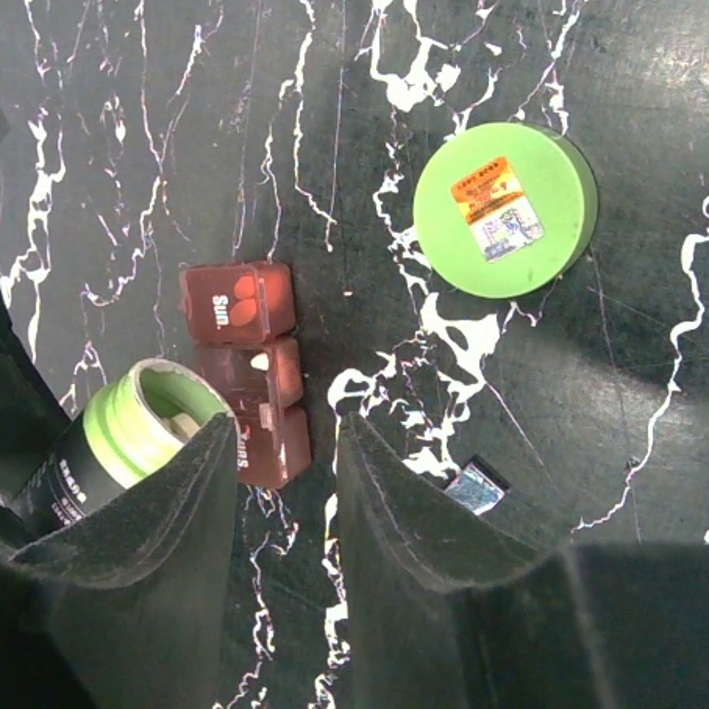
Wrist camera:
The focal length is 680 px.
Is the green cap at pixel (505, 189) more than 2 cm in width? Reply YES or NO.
YES.
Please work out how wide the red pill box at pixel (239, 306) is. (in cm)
3.0 cm.
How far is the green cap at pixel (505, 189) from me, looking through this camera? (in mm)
188 mm.
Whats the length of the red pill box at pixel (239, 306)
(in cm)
4.2 cm.
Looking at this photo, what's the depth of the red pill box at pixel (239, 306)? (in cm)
24.8 cm.
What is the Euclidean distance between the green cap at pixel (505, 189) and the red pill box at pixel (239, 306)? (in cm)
10.3 cm.
